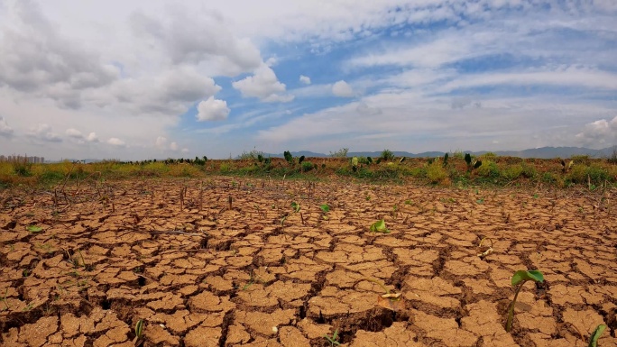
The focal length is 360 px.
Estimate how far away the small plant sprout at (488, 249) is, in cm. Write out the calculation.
Opposite edges: (492, 242), (480, 258)
Physical size: about 15.4 cm
Size in the image = sqrt((492 - 480)^2 + (258 - 242)^2) = 20 px
Distance from the camera = focal length * physical size / size in the image = 360 * 15.4 / 20 = 277.2 cm
